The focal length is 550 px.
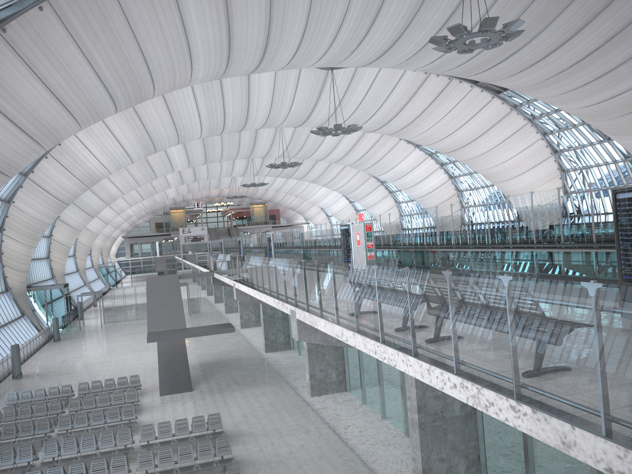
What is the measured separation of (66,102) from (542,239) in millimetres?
21354

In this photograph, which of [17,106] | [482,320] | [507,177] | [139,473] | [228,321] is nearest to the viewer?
[482,320]

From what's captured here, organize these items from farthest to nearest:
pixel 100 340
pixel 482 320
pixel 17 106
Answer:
pixel 100 340 > pixel 17 106 > pixel 482 320

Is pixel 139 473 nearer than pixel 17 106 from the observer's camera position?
Yes

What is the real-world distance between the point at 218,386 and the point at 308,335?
14399 mm

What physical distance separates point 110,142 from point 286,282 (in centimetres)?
3285

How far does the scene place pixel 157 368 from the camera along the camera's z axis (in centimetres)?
2993

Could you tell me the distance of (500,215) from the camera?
49.1 ft

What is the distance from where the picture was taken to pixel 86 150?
4036cm

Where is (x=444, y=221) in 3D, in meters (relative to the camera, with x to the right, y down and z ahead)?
(4.20, -0.51, 17.88)

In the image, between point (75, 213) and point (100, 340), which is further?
point (75, 213)

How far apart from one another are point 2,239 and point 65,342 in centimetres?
884

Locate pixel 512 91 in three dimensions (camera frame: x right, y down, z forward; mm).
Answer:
(16310, -12111, 45413)

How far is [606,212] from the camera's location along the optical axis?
11.4 m

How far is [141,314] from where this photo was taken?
48.8 metres

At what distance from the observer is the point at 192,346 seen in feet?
117

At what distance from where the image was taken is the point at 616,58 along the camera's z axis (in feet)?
106

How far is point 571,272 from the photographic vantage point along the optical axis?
10447 mm

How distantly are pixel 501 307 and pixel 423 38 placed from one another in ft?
94.5

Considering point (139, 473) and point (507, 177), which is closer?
point (139, 473)

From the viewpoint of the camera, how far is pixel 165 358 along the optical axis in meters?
27.1

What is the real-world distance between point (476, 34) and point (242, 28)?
1087 cm

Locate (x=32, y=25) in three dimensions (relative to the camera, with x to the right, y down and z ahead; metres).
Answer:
(-10.89, -8.12, 21.02)
